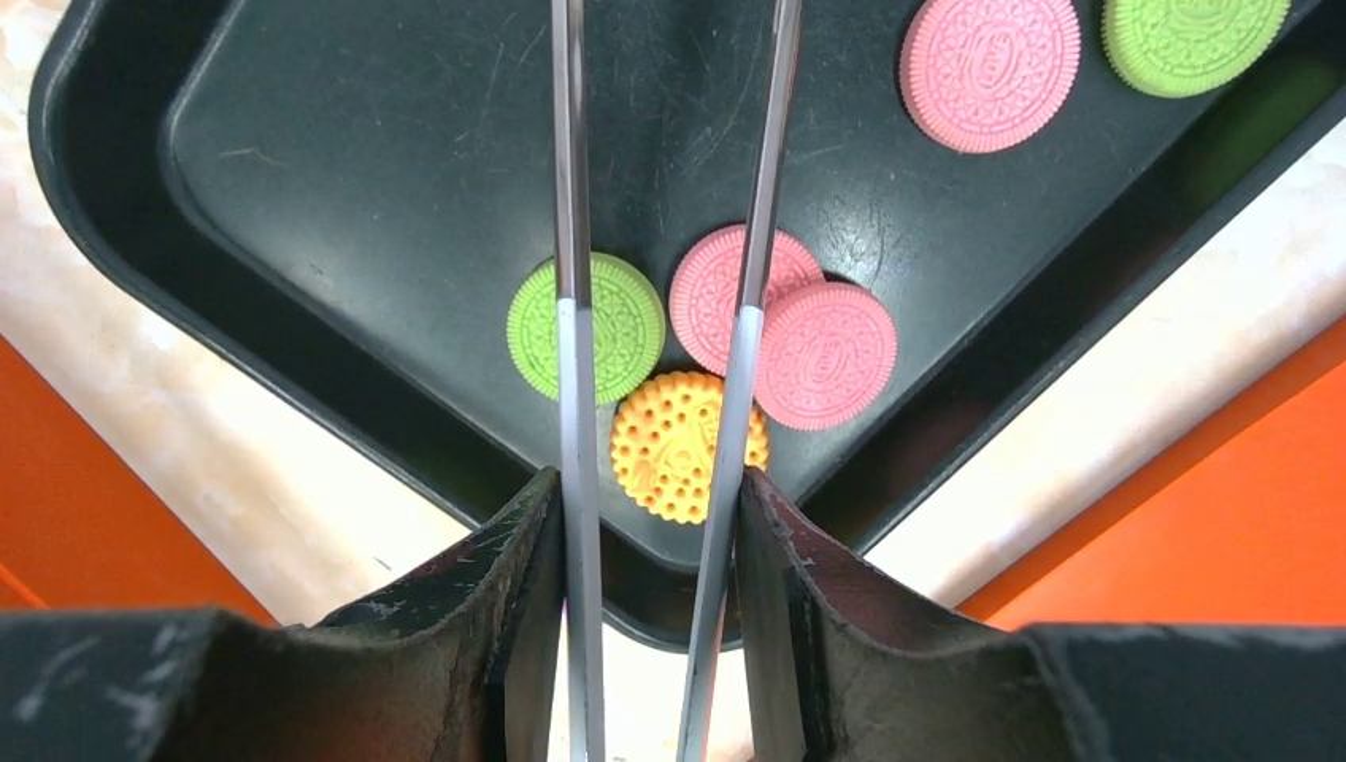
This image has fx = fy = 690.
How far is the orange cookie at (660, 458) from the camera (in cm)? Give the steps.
Real span ≈ 4.5 cm
Edges: (653, 513), (672, 373)
Apparent span = √((672 − 653)² + (513 − 373)²) = 141 px
Depth = focal length × real span / apparent span = 690 × 4.5 / 141 = 22.0 cm
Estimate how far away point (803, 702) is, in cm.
7.1
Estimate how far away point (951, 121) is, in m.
0.180
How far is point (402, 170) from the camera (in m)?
0.188
